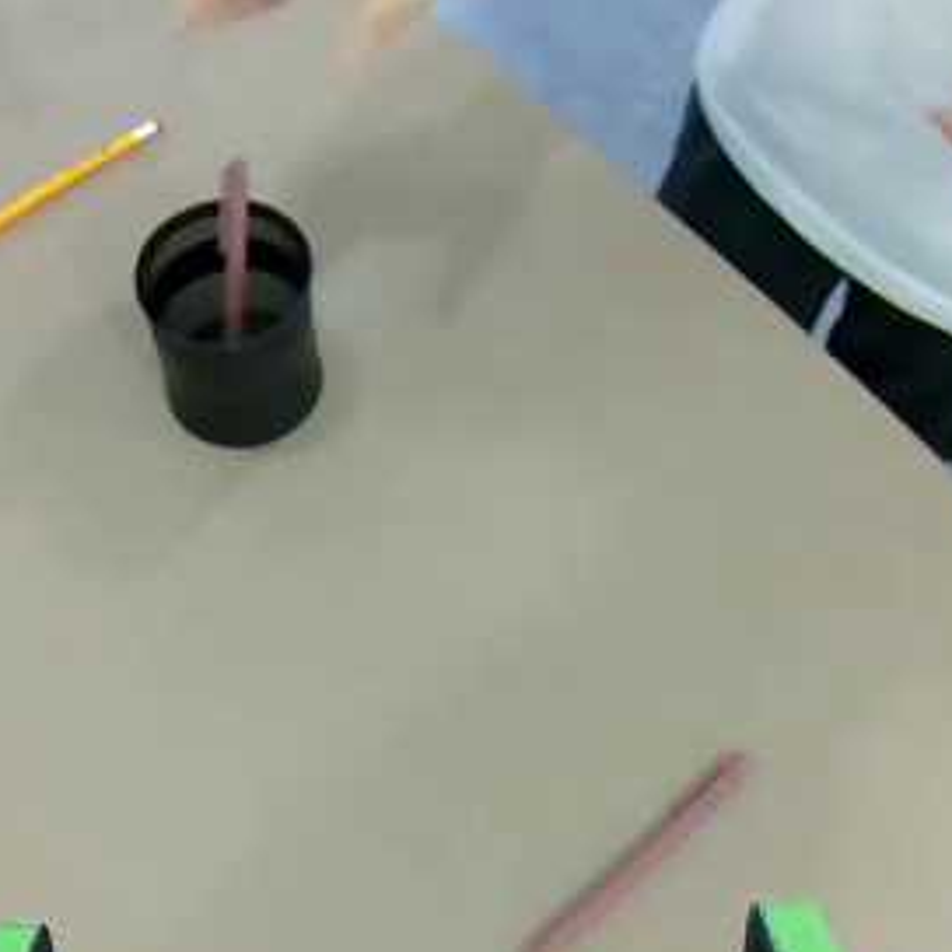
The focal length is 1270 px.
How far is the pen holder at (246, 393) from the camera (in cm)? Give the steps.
Physical span ≈ 12.1 cm
Opposite edges: (216, 203), (238, 447)
Apparent span = √((238 − 216)² + (447 − 203)²) = 245 px
Depth = focal length × physical span ÷ apparent span = 1270 × 12.1 ÷ 245 = 62.7 cm
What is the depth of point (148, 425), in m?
0.646
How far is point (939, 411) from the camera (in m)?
0.897
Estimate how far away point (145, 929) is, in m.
0.554
